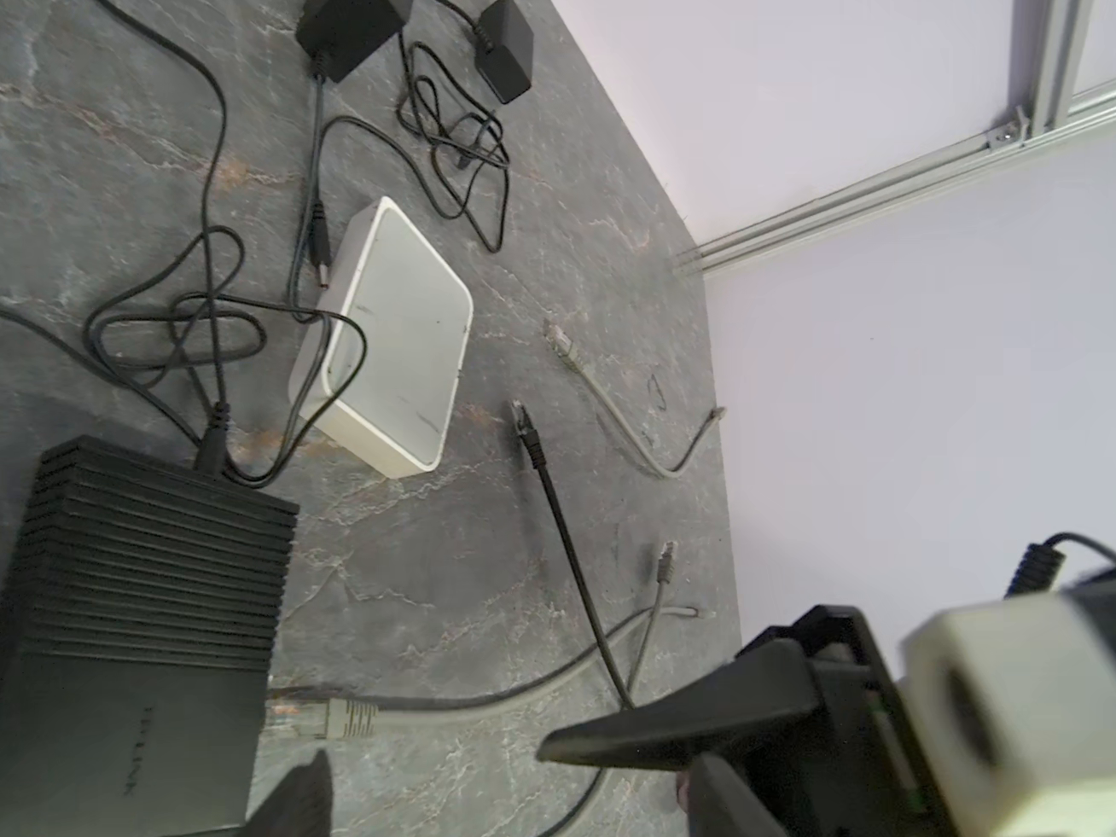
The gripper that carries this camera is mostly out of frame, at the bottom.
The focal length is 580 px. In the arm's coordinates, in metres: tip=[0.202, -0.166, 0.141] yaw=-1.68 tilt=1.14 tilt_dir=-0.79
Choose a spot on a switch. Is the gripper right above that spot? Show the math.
Switch: at (128, 676)
Spot straight below the gripper: (164, 754)
Error right in the picture: about -0.012 m
Error up in the picture: about 0.019 m
Picture right, in the arm's axes = (cos(yaw), sin(yaw)) = (cos(-1.68), sin(-1.68)) = (-0.109, -0.994)
Picture up, in the arm's axes = (-sin(yaw), cos(yaw)) = (0.994, -0.109)
Move = error right * picture right + error up * picture up = -0.012 * (-0.109, -0.994) + 0.019 * (0.994, -0.109) = (0.020, 0.010) m
Target = tip + move = (0.202, -0.166) + (0.020, 0.010) = (0.222, -0.156) m
Length of the move = sqrt(0.020^2 + 0.010^2) = 0.022 m
Lined up (within 0.02 m)? 0.022 >= 0.02, so no
